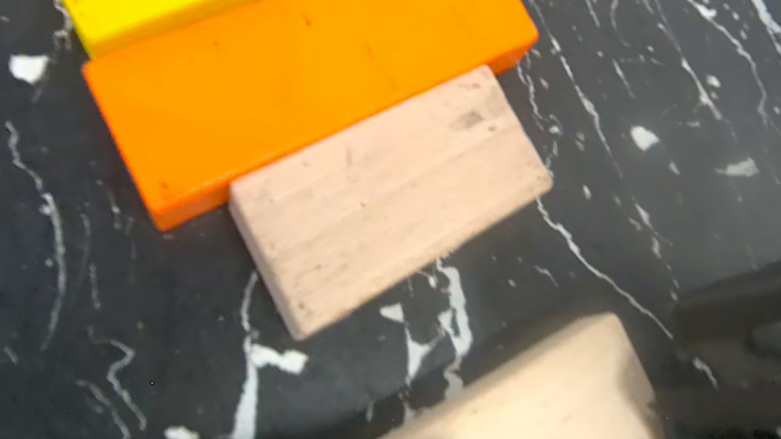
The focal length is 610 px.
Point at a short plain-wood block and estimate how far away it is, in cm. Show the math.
Pixel: (394, 190)
Edges: (258, 265), (519, 124)
Size in pixels = √((519 - 258)² + (265 - 124)²) = 297 px
Physical size ≈ 6.0 cm
Distance = focal length × physical size / size in pixels = 610 × 6.0 / 297 = 12.3 cm
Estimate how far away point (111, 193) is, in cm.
11.5
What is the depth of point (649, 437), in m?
0.115
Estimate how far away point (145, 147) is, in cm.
10.6
